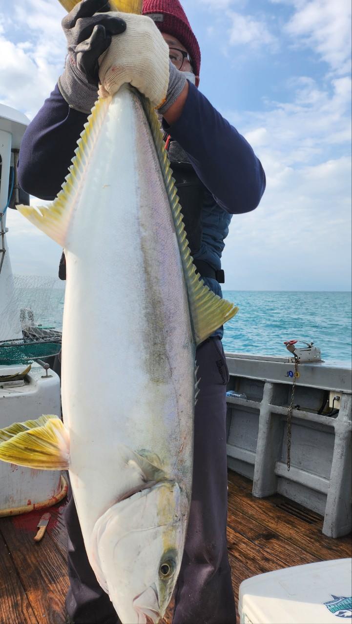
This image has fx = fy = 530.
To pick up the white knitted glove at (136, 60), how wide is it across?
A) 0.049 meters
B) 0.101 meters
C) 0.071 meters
B
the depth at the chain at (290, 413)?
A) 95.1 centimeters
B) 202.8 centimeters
B
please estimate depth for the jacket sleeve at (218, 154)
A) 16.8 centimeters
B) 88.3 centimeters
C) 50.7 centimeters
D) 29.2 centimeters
B
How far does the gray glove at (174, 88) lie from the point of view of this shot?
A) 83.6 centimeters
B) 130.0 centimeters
A
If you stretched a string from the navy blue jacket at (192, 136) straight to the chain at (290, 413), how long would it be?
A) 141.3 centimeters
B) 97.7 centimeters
A
